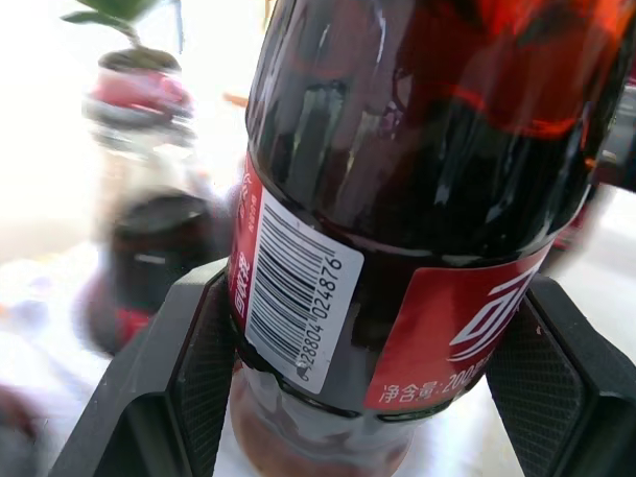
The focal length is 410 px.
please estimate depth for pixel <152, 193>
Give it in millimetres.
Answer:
approximately 138 millimetres
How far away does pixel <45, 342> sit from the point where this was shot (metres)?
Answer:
approximately 0.157 metres
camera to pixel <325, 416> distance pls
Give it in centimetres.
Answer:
approximately 7.1 centimetres
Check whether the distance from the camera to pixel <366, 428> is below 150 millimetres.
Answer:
yep
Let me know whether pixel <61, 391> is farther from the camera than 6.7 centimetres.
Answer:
yep
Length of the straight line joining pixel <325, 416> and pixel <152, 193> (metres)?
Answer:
approximately 0.099 metres
